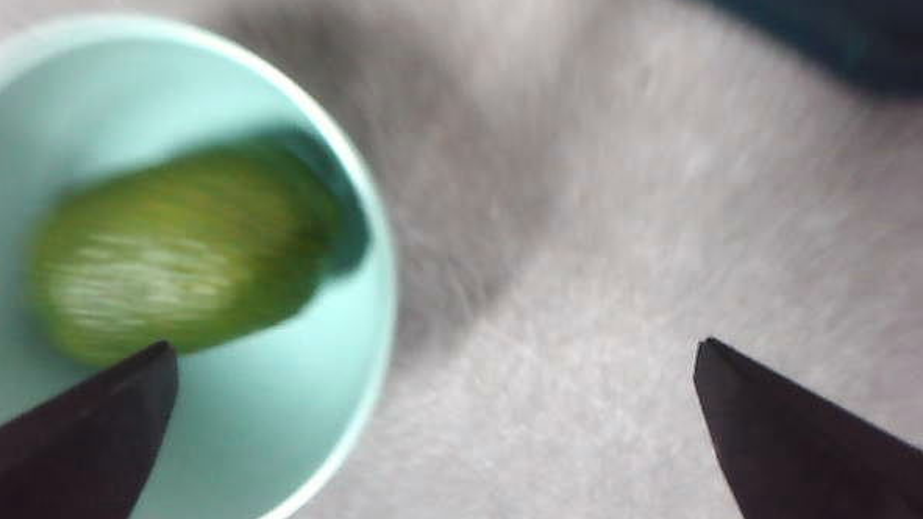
1. Required end-effector translation to the bowl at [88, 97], in mm? Roughly is fine. Spell it out.
Left eighty-seven millimetres, then up thirty-one millimetres, then forward sixty-nine millimetres
